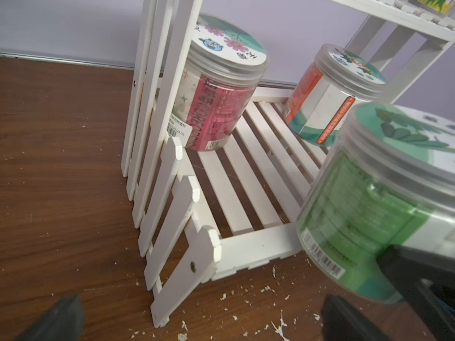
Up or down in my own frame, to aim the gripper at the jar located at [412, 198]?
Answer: It's up.
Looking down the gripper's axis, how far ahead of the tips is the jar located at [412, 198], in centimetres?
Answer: It's 3.2 cm.
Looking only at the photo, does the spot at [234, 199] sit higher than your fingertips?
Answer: Yes.
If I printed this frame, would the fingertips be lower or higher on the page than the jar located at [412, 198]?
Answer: In the frame, the fingertips appear lower than the jar located at [412, 198].
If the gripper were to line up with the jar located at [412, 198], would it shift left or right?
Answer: Should be right.
